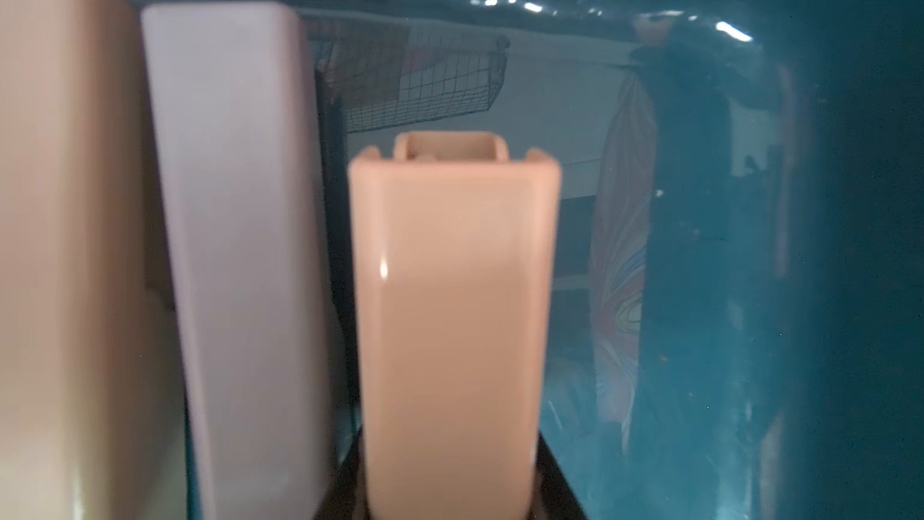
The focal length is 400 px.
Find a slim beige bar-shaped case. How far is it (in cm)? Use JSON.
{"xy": [455, 456], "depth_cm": 6.2}
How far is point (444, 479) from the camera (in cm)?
6.3
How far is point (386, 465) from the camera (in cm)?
6.2
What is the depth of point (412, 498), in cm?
6.3
